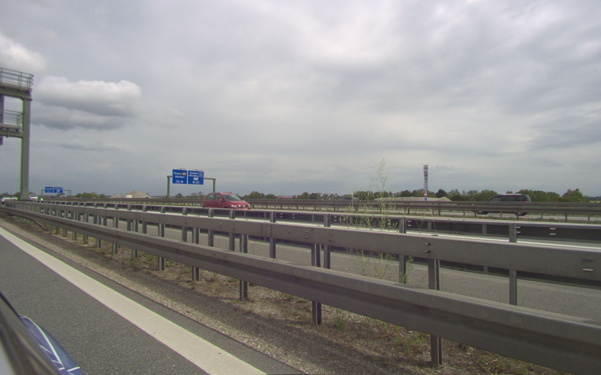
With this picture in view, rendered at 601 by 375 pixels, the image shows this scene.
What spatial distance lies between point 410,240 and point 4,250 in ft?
36.8

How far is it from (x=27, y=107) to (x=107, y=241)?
2066cm

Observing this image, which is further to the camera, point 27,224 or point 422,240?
point 27,224

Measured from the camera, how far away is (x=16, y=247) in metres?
8.70

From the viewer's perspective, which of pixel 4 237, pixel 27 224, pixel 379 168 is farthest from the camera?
pixel 27 224

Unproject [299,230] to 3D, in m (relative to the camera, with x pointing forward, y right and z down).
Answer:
(12.59, 0.14, 1.74)

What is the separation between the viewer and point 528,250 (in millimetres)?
7754

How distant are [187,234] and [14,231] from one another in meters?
7.73

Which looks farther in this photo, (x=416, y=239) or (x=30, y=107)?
(x=30, y=107)

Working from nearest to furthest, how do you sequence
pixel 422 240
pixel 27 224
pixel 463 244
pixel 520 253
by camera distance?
pixel 520 253 < pixel 463 244 < pixel 422 240 < pixel 27 224

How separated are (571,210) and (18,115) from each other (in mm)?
34688

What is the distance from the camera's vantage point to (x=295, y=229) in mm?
12920

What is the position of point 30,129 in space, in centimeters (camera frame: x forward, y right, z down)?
(2333, -1985, -415)

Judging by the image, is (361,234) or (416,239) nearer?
(416,239)

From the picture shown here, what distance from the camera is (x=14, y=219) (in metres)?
19.6

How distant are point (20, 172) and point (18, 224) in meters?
9.51

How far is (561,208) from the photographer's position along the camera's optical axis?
15.3 m

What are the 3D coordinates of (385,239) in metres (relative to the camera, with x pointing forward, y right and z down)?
(9.97, 2.87, 1.64)

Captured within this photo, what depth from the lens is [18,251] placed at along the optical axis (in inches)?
316

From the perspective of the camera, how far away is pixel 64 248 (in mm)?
8690

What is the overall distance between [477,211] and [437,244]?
11.1m

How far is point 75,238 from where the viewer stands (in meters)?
10.7

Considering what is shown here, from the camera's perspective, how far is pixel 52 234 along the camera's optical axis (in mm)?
12000
